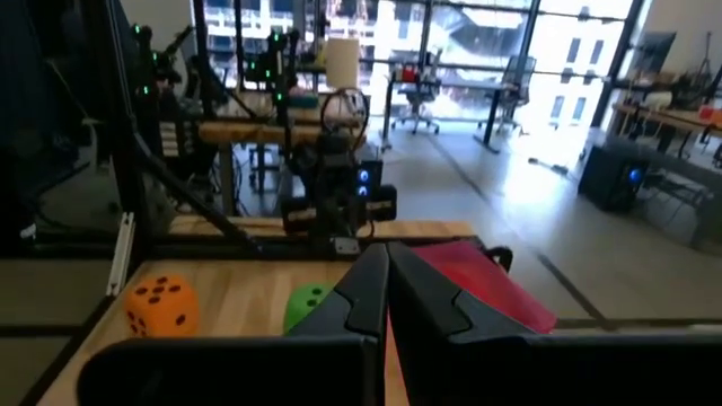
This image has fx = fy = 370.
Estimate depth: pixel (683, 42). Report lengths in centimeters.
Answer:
354 centimeters
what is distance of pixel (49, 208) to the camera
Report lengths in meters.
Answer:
2.48 meters
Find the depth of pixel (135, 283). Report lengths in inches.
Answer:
27 inches
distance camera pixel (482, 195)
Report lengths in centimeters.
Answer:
331 centimeters
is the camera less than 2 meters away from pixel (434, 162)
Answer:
no
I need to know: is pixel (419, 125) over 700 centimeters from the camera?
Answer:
no
